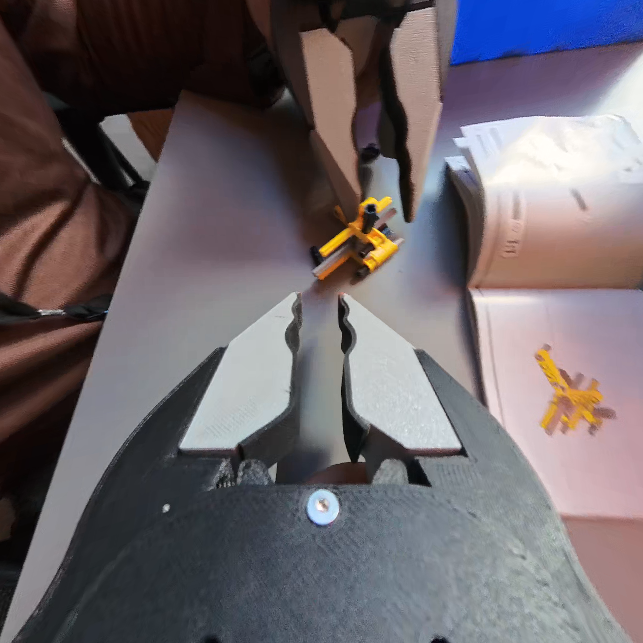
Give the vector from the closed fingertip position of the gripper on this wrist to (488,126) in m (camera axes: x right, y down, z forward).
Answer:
(0.109, -0.113, 0.023)

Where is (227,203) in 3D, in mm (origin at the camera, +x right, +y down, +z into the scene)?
(-72, -90, 207)

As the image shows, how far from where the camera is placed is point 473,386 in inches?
5.97

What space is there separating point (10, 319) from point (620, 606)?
372 millimetres

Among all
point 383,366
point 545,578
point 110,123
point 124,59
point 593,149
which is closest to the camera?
point 545,578

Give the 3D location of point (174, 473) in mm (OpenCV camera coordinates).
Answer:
(-32, 33, 59)

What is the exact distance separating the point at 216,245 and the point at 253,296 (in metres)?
0.051

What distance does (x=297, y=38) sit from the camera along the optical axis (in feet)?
0.440

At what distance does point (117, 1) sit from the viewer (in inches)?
8.80

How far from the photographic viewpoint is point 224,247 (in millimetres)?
193

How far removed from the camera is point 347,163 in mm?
154

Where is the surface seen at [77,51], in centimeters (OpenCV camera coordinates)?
(-22.8, -25.2, 25.2)

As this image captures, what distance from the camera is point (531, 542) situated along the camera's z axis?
0.160 feet

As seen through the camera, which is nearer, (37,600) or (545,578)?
(545,578)

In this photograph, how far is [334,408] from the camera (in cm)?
15.1

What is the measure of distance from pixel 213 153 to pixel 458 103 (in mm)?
214

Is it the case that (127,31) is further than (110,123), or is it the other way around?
(110,123)

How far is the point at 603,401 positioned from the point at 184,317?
245mm

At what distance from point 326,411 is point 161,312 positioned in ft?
0.407

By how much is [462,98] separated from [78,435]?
1.234ft

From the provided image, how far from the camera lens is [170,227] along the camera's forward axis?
20.1cm

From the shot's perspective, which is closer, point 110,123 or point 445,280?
point 445,280

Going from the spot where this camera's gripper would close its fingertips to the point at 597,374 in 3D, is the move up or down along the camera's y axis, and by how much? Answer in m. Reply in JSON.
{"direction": "down", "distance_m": 0.043}

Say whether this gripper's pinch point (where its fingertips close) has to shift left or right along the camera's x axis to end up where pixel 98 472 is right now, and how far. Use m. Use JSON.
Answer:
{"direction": "left", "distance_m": 0.119}

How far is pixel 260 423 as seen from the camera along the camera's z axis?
0.069 metres

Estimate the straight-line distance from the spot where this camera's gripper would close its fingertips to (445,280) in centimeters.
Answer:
8.5

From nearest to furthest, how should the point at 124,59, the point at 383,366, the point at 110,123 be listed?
the point at 383,366
the point at 124,59
the point at 110,123
